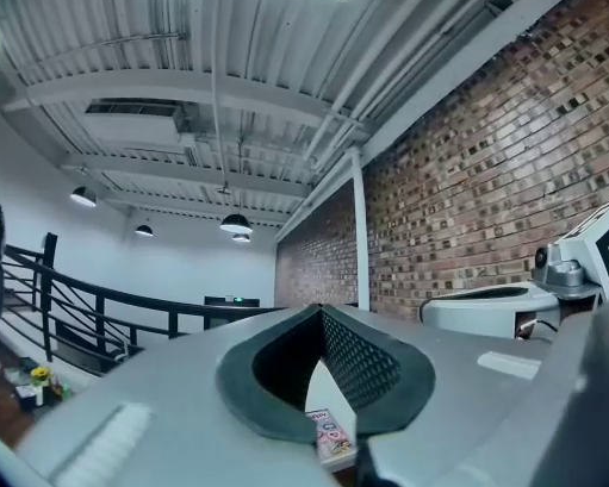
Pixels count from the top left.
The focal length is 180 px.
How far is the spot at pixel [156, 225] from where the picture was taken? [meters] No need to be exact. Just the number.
5.22
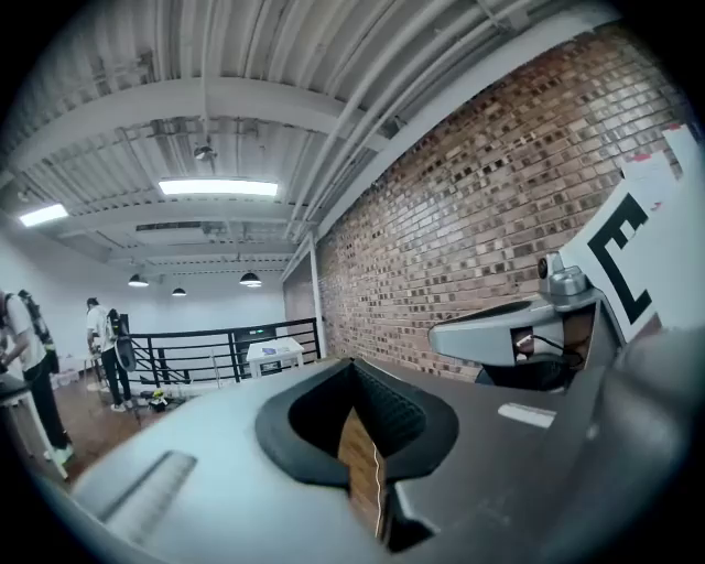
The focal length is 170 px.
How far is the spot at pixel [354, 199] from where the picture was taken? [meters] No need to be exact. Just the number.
1.93
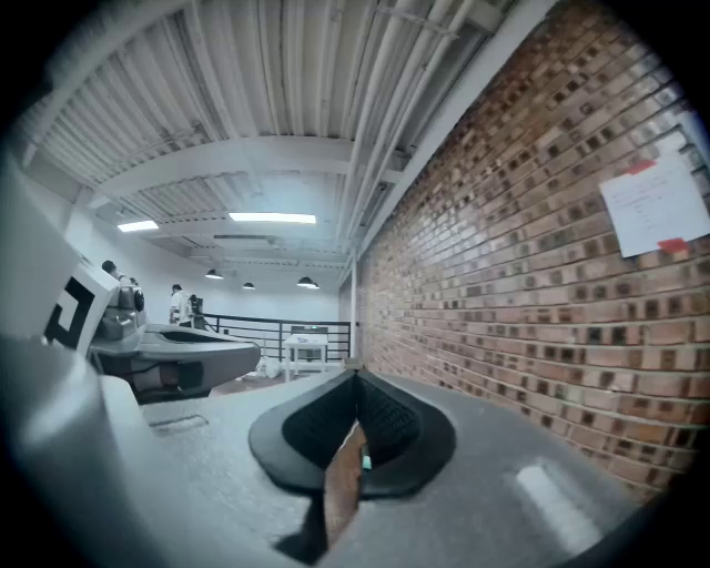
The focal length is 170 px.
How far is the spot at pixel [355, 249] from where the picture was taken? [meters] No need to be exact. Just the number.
3.70
